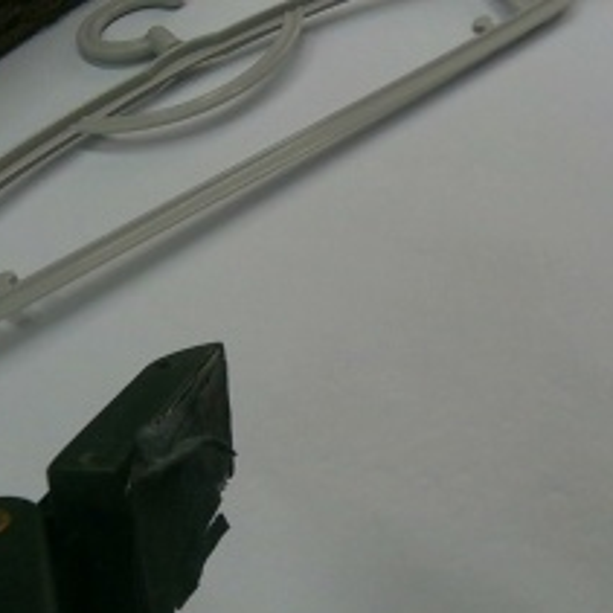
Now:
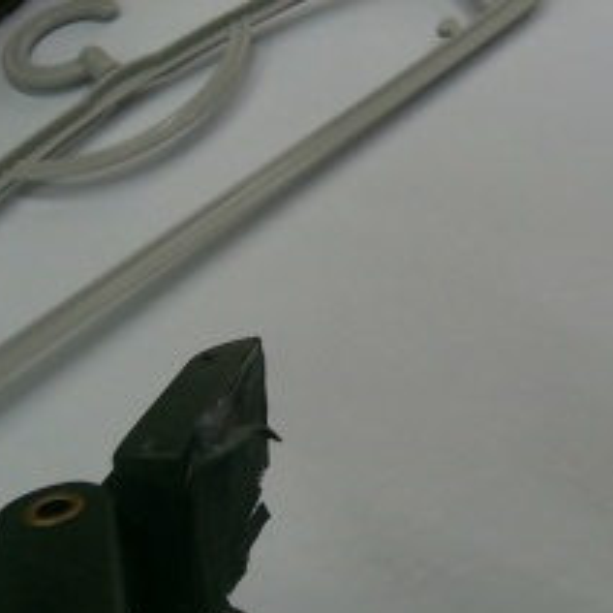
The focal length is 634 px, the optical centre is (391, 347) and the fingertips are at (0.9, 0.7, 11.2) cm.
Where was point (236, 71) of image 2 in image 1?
[285, 54]
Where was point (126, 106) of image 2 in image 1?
[183, 80]
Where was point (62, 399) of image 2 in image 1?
[102, 319]
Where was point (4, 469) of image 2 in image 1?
[45, 374]
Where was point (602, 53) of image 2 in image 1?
out of view
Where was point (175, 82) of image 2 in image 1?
[230, 62]
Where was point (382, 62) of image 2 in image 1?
[419, 52]
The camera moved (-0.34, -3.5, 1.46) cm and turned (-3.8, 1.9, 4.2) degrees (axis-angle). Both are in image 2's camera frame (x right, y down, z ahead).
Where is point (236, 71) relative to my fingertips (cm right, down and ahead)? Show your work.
Match in image 1: (285, 54)
Lens distortion: small
Without the rotation = (285, 54) rotated by (3.8, -1.9, -4.2) degrees = (236, 9)
Shift in y = 9 − 71 = -62 px
Pixels from centre = 9 − 347 = -338 px
Depth = (focal length × move down − pixels from centre × move ahead) / shift = (634 × (-3.5) − (-338) × 1.46) / (-62) = (-2219 − (-493.48)) / (-62) = -1725.52 / (-62) = 27.8 cm
Right of the camera ≈ -6.8 cm
Down from the camera ≈ -12.3 cm
Offset = (right, down, depth) − fingertips = (-6.8, -12.3, 27.8) − (0.9, 0.7, 11.2) = (-7.7, -13.0, 16.6) cm
Between the fingers? no
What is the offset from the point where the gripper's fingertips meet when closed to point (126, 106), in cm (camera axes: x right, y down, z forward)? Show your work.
Match in image 1: (183, 80)
Lens distortion: small
Without the rotation = (183, 80) rotated by (3.8, -1.9, -4.2) degrees = (131, 43)
Shift in y = 43 − 106 = -63 px
Pixels from centre = 43 − 347 = -304 px
Depth = (focal length × move down − pixels from centre × move ahead) / shift = (634 × (-3.5) − (-304) × 1.46) / (-63) = (-2219 − (-443.84)) / (-63) = -1775.16 / (-63) = 28.2 cm
Right of the camera ≈ -11.9 cm
Down from the camera ≈ -10.9 cm
Offset = (right, down, depth) − fingertips = (-11.9, -10.9, 28.2) − (0.9, 0.7, 11.2) = (-12.8, -11.6, 17.0) cm
Between the fingers? no
